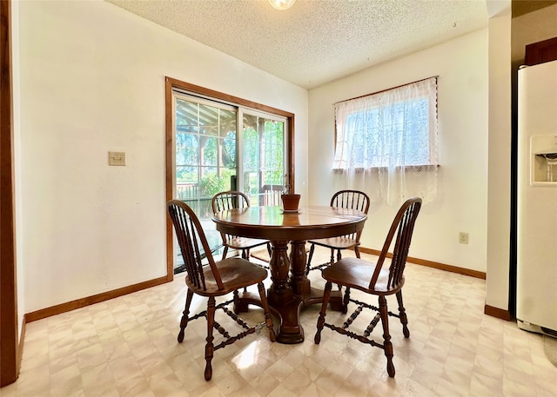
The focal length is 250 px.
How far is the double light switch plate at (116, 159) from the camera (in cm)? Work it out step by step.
Opposite edges: (107, 158), (125, 158)
Actual size ~ 14.9 cm
Size in pixels = 125 - 107 = 18 px
Depth = focal length * actual size / size in pixels = 250 * 14.9 / 18 = 206.9 cm
